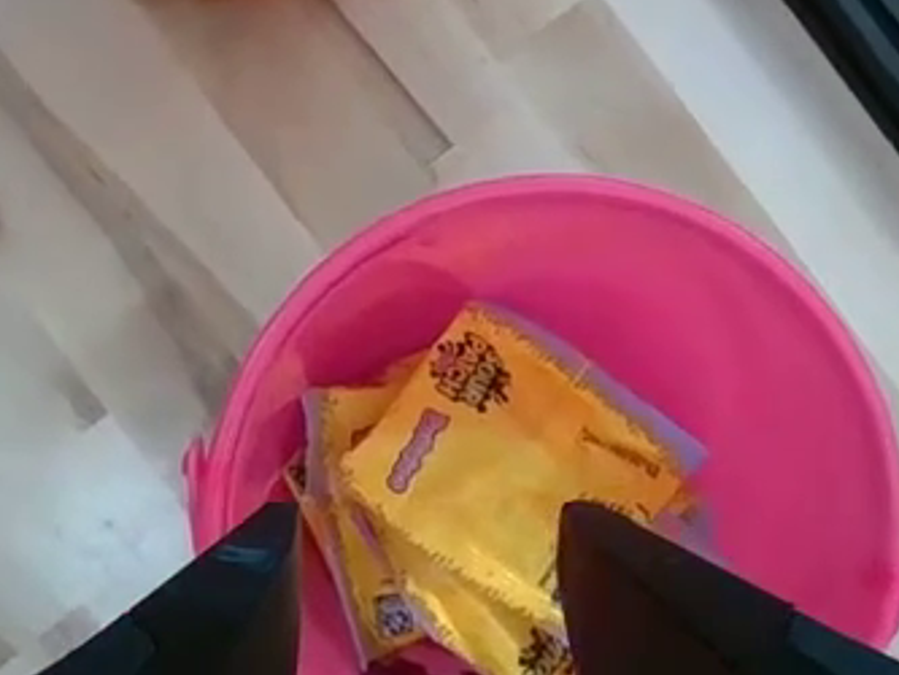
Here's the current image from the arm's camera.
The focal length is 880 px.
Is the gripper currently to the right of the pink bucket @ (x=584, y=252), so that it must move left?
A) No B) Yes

A) No

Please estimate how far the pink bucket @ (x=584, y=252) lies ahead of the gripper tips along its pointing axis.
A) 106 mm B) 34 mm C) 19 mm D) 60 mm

A) 106 mm

